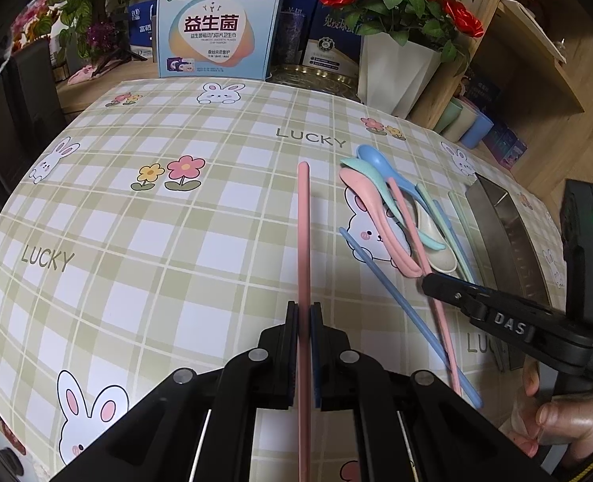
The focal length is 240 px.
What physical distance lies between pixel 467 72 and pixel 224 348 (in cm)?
79.4

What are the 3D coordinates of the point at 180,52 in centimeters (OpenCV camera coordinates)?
(-26.4, -42.3, 37.9)

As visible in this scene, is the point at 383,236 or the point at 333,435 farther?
the point at 383,236

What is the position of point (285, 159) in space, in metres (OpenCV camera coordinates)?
(-0.012, -0.091, 0.261)

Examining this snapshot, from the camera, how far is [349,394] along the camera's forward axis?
0.06 metres

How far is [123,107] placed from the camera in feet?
0.94

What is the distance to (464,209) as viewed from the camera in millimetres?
290

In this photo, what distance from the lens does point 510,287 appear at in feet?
0.66

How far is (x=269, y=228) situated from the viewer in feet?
0.68

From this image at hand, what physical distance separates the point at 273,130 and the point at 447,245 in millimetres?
247

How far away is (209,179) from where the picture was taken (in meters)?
0.23

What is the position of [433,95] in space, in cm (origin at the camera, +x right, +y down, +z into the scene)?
(27.8, -30.0, 37.9)

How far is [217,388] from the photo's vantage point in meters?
0.06

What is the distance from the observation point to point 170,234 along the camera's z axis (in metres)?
0.18

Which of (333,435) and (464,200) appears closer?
(333,435)

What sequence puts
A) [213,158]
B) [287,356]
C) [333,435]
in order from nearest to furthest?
[287,356] < [333,435] < [213,158]

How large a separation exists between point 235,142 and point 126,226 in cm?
15.5

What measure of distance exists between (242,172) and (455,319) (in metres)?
0.26

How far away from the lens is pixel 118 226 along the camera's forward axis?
17.7cm

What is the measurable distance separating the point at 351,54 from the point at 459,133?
1.179ft

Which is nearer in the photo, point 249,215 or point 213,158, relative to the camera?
point 249,215

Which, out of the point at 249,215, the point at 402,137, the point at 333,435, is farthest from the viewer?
the point at 402,137

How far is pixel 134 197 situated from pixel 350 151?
0.842ft
